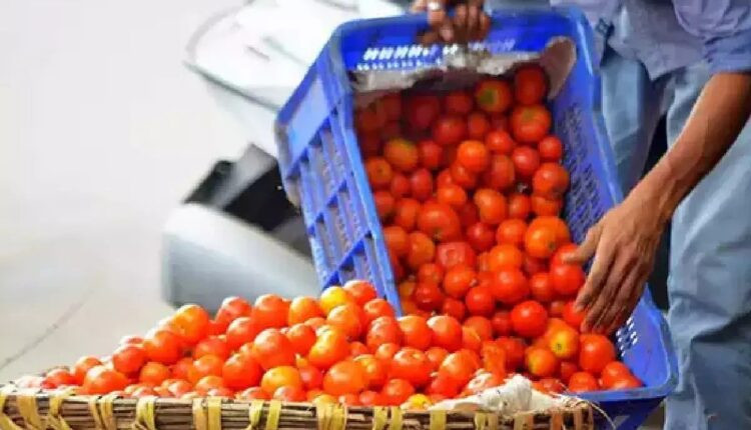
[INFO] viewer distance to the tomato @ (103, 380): 2.1 metres
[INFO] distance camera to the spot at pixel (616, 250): 2.2 metres
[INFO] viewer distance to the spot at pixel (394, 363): 2.1 metres
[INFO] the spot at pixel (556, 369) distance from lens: 2.4 metres
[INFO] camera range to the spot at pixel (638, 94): 2.8 metres
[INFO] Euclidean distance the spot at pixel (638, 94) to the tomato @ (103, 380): 1.1 metres
